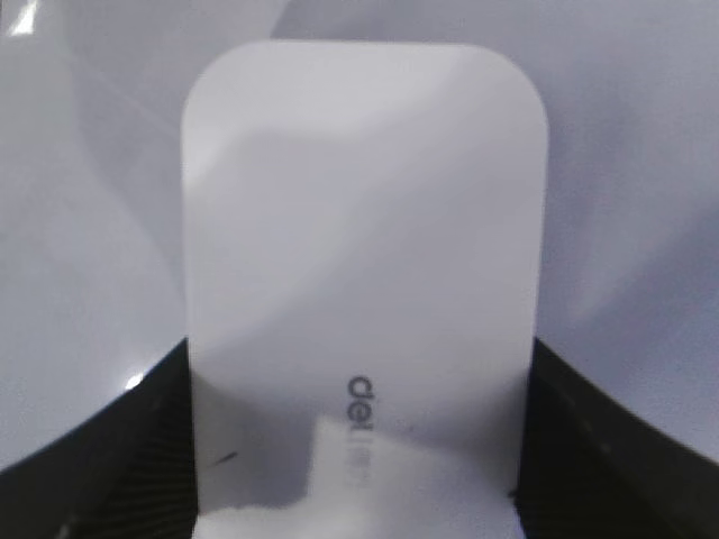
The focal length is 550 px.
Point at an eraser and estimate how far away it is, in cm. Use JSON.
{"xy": [360, 281], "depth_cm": 9.3}
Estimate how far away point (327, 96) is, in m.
0.088
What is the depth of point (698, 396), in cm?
13.4
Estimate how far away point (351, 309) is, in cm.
9.4
